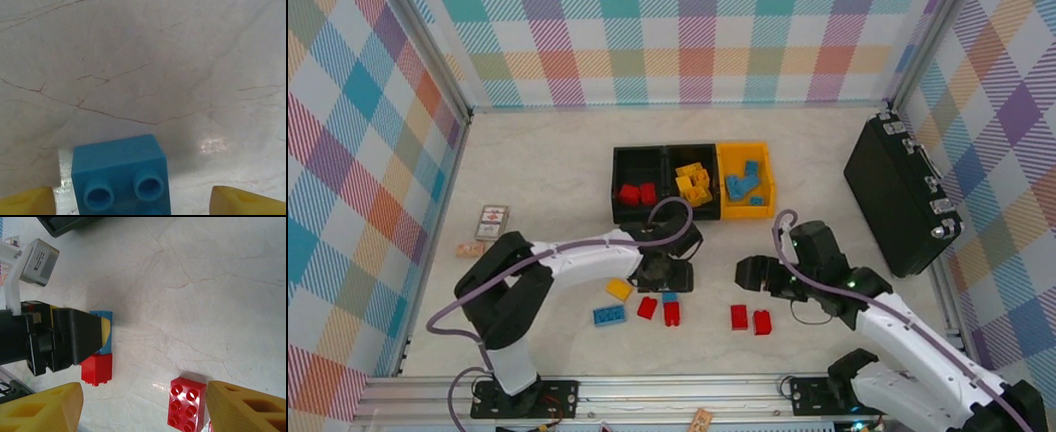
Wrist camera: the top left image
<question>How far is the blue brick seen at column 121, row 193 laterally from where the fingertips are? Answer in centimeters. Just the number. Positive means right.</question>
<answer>-0.4</answer>
